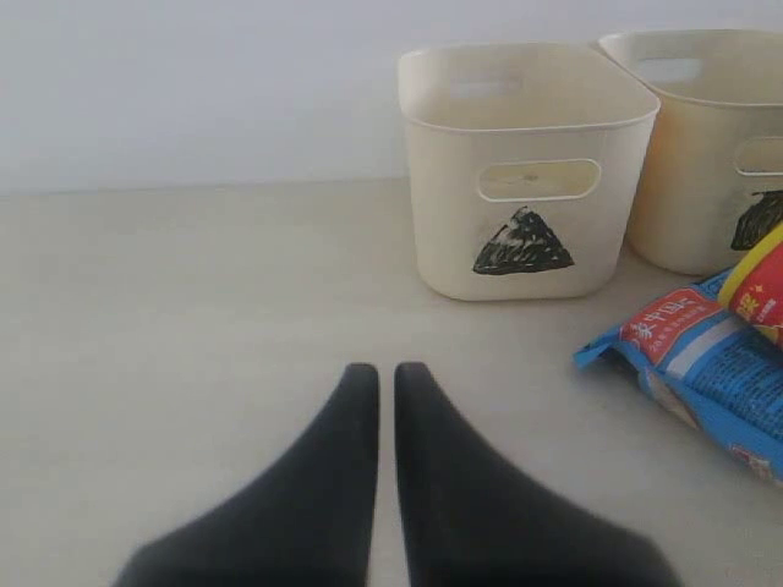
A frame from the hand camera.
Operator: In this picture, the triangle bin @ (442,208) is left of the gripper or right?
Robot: The triangle bin @ (442,208)? right.
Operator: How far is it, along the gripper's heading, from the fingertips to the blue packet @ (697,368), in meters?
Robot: Approx. 0.175 meters.
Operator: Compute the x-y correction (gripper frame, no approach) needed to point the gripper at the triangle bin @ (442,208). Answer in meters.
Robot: Shift 0.035 meters to the right and 0.037 meters down.
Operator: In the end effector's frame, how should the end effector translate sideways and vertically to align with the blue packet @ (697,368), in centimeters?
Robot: The sideways and vertical offset from the gripper's axis to the blue packet @ (697,368) is 15.8 centimeters to the right and 8.8 centimeters down.
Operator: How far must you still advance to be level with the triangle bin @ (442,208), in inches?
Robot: Approx. 12.0 inches.
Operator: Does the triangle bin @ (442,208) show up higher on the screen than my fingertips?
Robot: Yes.
